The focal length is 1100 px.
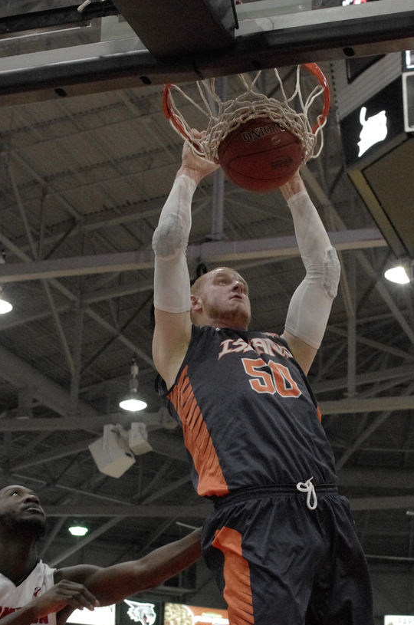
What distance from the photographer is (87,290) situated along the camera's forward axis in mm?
16896

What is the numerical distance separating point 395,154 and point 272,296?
1270cm

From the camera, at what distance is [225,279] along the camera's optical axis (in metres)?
3.90

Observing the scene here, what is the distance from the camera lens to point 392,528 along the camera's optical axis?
2881cm

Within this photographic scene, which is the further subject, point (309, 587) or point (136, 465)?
point (136, 465)

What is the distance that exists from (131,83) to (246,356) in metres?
1.09

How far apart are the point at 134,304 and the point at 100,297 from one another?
2329mm

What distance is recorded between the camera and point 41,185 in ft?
49.6

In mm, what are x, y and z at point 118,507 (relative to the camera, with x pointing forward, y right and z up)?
(20533, -1660, -3644)

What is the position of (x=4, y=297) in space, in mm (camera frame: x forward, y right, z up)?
(13245, -2404, 166)

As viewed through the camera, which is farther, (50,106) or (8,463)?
(8,463)

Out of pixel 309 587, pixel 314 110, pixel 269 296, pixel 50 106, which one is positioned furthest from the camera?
pixel 269 296

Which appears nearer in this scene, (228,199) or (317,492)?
(317,492)

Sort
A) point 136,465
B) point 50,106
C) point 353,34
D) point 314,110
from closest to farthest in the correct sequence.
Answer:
point 353,34 < point 314,110 < point 50,106 < point 136,465

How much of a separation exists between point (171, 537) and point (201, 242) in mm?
19363

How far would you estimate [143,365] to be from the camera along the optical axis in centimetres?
2046

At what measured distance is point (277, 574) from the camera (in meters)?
3.00

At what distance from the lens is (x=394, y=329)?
20.9 metres

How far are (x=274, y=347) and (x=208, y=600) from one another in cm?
2664

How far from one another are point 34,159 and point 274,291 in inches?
197

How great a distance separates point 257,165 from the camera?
3.74 m

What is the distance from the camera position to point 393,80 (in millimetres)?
5550

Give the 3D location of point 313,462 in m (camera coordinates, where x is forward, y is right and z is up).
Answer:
(3.29, 0.32, -0.45)
